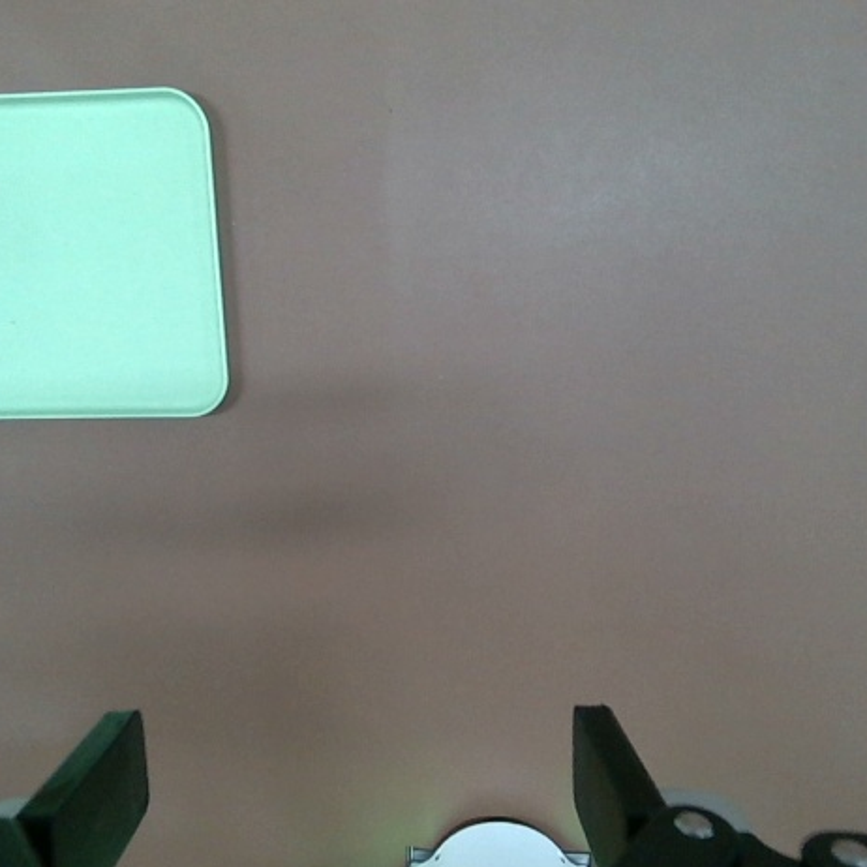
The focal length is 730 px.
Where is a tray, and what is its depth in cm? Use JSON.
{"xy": [12, 254], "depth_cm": 61.4}
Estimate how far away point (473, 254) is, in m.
0.590
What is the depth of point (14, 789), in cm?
75.1
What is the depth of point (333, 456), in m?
0.640
